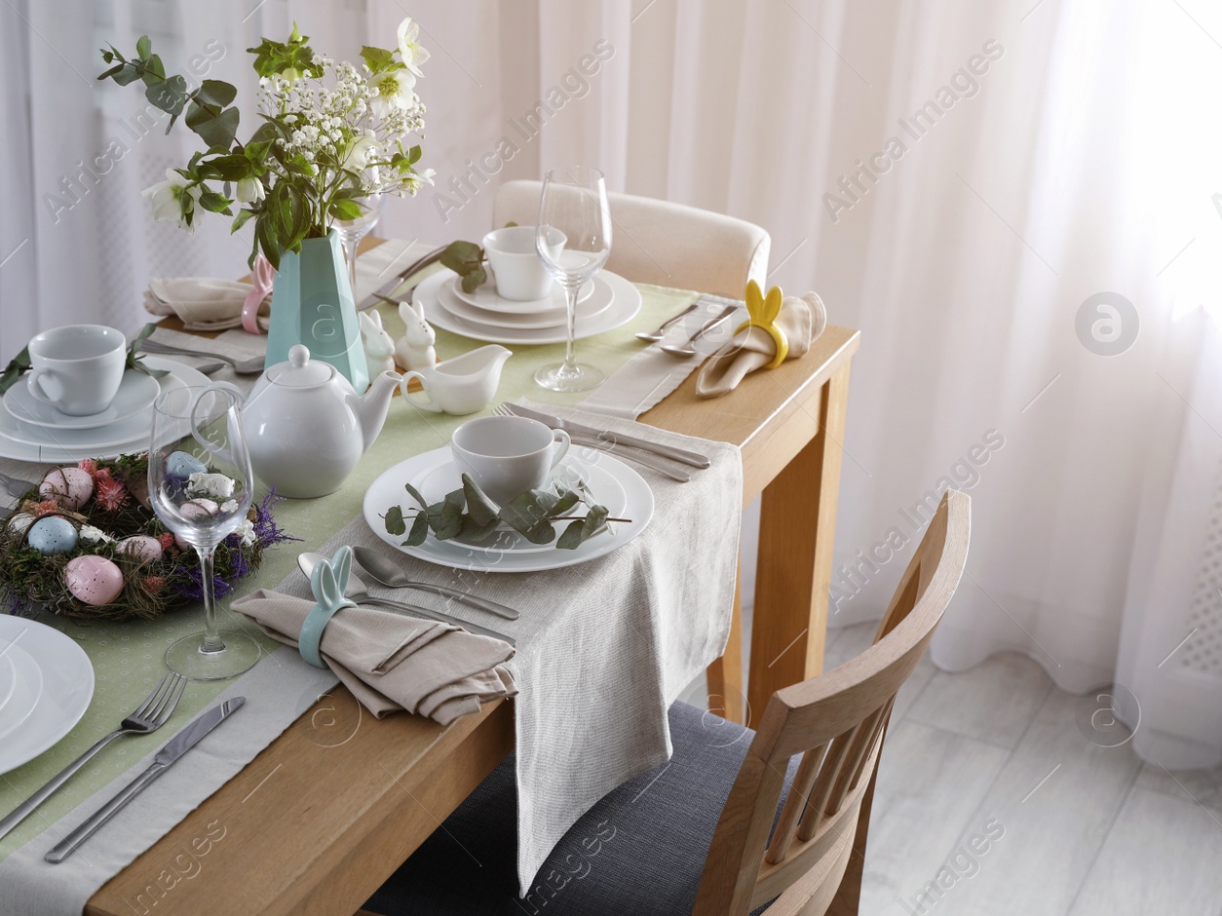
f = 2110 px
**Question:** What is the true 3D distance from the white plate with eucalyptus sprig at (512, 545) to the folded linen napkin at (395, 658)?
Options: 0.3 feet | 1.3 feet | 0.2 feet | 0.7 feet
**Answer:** 0.7 feet

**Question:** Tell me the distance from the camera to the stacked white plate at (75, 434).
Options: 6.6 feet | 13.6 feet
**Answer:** 6.6 feet

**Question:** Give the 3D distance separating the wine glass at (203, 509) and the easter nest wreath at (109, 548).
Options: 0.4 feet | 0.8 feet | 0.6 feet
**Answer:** 0.6 feet

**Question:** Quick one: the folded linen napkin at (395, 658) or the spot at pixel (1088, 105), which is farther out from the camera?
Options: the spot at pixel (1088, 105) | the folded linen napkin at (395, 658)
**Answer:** the spot at pixel (1088, 105)

